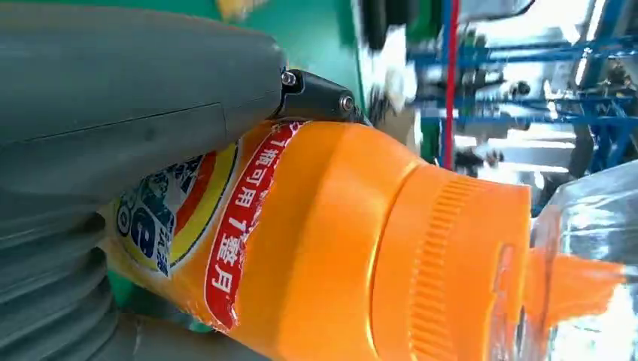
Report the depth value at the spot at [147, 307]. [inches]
12.5 inches

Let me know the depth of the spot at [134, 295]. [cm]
30.4 centimetres

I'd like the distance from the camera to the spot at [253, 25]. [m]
0.421 metres

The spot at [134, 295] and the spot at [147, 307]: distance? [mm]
23 millimetres

